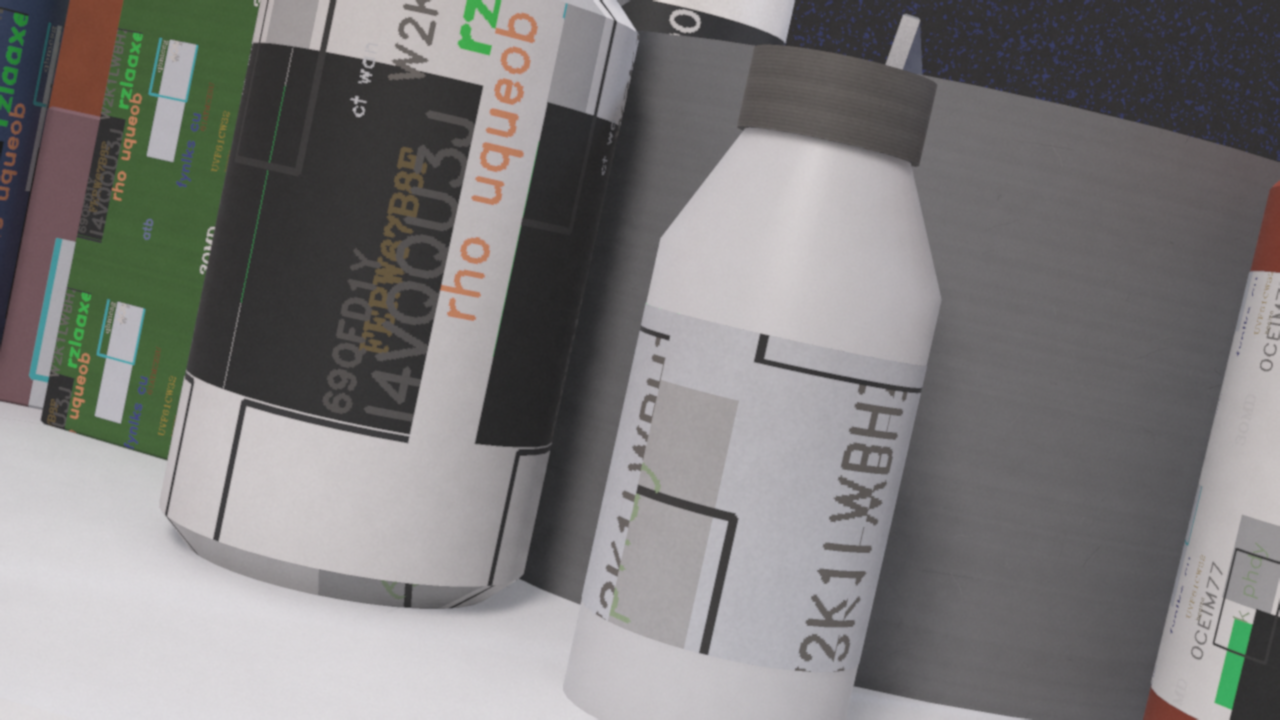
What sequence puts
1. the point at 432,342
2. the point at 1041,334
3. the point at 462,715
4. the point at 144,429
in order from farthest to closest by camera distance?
the point at 144,429, the point at 1041,334, the point at 432,342, the point at 462,715

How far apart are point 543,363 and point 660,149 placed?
0.177ft

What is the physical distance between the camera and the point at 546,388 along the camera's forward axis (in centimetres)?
34.3

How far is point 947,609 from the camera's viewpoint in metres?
0.349

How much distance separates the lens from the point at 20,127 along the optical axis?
1.470 ft

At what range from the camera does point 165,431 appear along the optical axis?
0.432m

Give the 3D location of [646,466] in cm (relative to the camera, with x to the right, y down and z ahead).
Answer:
(0.1, 1.6, 28.6)

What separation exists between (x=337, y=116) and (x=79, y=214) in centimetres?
16.7

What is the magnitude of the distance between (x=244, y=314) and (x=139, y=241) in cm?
12.0

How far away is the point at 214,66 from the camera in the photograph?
0.429m

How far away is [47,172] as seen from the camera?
461 mm

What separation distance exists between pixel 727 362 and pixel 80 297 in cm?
22.0

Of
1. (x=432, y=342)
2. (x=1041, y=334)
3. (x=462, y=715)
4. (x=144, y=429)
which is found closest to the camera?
(x=462, y=715)

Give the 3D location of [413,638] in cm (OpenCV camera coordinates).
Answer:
(-3.8, 4.7, 31.3)

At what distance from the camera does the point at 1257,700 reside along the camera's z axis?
304 millimetres

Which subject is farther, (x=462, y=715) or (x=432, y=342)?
(x=432, y=342)

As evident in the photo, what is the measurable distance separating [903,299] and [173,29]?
0.224 meters

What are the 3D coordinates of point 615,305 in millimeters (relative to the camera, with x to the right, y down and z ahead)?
(-5, -11, 370)

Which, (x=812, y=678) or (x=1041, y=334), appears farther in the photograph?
(x=1041, y=334)

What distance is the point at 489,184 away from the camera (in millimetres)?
322

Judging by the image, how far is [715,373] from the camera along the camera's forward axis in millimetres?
279

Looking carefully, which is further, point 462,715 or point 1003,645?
point 1003,645

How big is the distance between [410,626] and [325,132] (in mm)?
87
